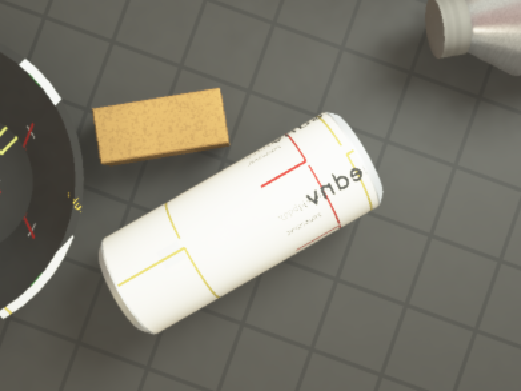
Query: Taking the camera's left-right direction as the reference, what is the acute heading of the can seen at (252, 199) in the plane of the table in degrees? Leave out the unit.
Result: 30
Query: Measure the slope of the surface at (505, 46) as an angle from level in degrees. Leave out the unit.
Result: 58
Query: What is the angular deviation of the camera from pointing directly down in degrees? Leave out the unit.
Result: 0
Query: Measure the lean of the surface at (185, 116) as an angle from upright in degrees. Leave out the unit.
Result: 90
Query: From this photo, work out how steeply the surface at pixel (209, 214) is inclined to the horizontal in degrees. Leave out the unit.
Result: 25
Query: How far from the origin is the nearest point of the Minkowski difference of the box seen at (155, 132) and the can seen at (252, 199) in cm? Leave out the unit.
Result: 1
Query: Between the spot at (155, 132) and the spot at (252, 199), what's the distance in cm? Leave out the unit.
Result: 6
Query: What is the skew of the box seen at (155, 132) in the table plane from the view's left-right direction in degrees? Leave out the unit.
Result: 10
